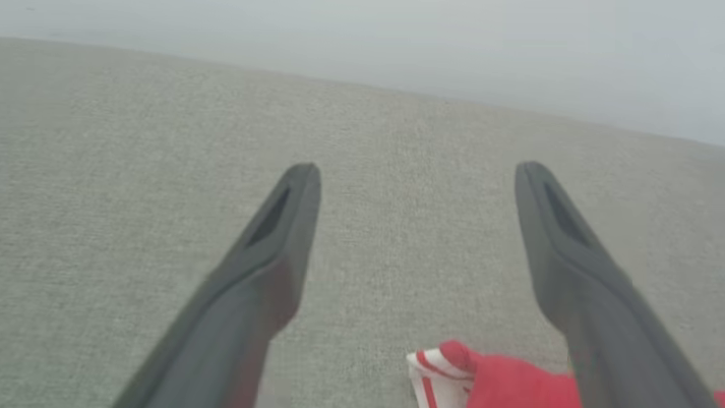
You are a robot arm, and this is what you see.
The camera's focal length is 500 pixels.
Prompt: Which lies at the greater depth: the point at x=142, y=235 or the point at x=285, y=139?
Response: the point at x=285, y=139

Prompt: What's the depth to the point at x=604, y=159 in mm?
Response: ~424 millimetres

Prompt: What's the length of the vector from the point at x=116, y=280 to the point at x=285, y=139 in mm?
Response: ~149 millimetres

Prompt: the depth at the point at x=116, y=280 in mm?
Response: ~261 millimetres

